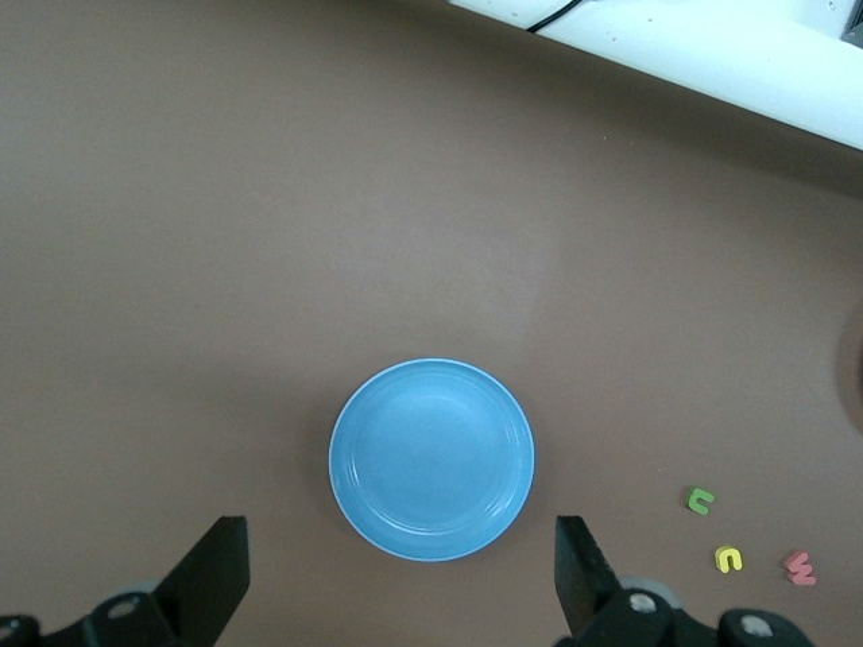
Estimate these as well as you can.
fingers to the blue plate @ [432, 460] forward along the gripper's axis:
13.8 in
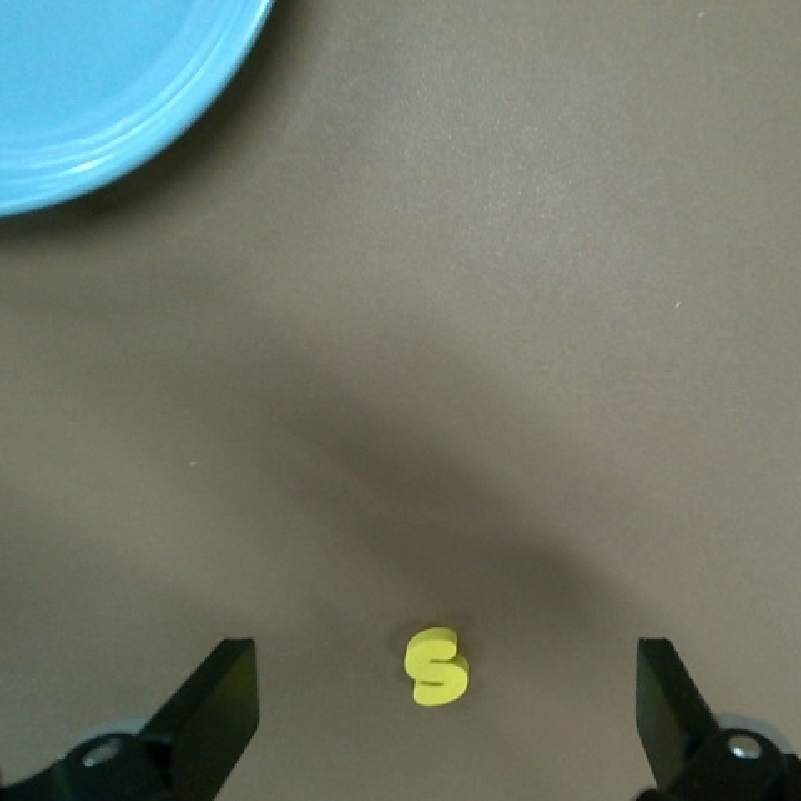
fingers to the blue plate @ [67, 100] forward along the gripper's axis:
1.2 in
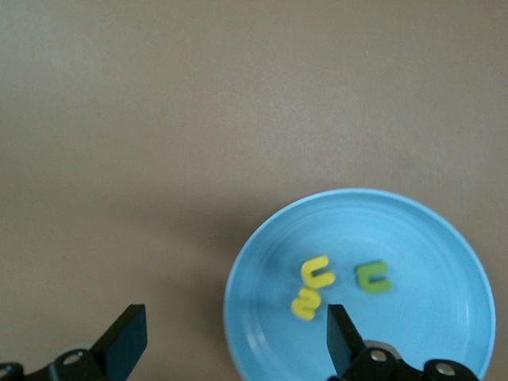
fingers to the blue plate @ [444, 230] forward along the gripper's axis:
2.3 in
